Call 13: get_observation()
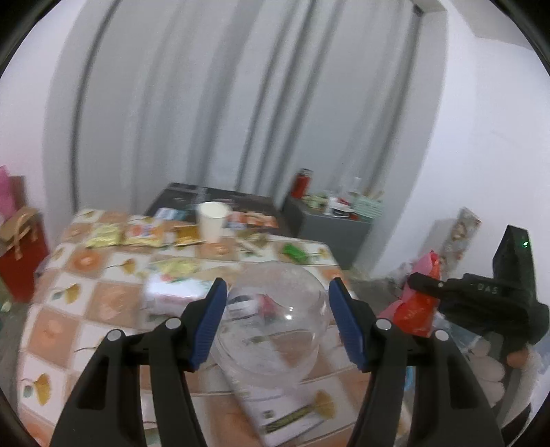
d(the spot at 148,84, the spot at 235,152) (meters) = 0.601
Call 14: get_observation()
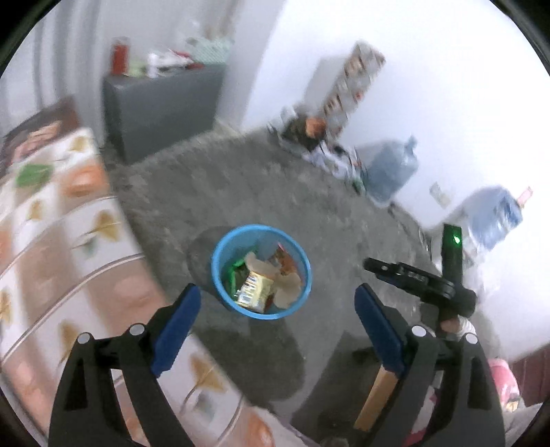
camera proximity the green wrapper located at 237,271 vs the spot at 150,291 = spot at 150,291
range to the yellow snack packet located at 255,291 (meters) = 0.499
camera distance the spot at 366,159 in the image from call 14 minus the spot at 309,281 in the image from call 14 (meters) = 0.761
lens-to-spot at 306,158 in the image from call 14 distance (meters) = 1.207
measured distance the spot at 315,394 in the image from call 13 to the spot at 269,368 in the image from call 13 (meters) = 0.193
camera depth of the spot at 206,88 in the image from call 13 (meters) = 0.825
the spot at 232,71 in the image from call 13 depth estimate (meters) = 0.796
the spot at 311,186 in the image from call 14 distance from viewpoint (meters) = 1.091
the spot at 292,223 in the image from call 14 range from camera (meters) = 0.905
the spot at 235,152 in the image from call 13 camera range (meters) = 0.997
